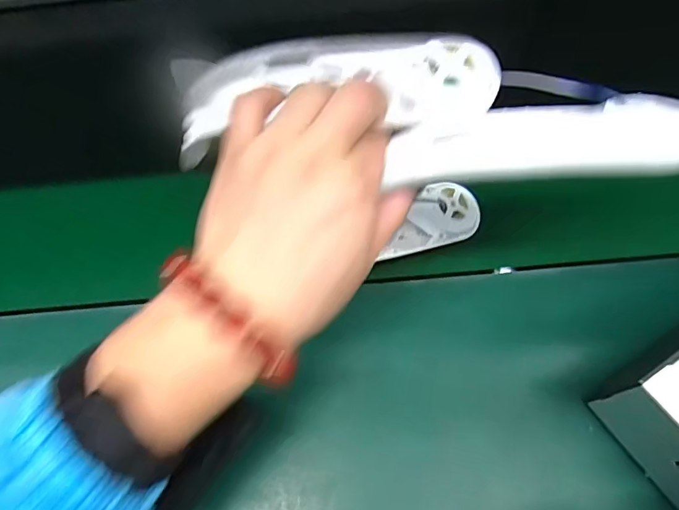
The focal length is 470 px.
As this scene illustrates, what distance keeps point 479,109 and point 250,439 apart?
0.267m

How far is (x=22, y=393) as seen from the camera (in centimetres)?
20.9

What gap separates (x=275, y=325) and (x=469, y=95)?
16.2 centimetres

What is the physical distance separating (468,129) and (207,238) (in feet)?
0.503

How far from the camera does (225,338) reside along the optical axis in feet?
0.635

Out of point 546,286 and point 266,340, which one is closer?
point 266,340

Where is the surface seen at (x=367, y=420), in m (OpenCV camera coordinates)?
(0.021, 0.124, 0.350)

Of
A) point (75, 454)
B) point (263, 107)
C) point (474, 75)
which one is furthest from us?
point (474, 75)

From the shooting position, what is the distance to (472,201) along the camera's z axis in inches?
15.41

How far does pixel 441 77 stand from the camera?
0.254m

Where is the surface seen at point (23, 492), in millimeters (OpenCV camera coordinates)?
(-122, 92, 181)

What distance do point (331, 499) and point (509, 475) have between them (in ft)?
0.408

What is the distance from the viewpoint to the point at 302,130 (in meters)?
0.209

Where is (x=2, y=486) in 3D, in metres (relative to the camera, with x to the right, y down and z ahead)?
(-0.128, 0.088, 0.178)

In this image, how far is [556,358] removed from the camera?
1.153 feet

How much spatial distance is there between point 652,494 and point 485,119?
0.863 feet

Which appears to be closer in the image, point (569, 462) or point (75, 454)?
point (75, 454)

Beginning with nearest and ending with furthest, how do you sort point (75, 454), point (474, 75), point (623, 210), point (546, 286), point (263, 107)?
point (75, 454), point (263, 107), point (474, 75), point (546, 286), point (623, 210)

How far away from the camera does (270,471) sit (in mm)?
328

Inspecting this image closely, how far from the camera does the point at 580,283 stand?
0.382 m

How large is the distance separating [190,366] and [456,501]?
0.758 ft

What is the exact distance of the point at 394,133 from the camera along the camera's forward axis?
0.266m

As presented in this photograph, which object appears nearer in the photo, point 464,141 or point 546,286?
point 464,141
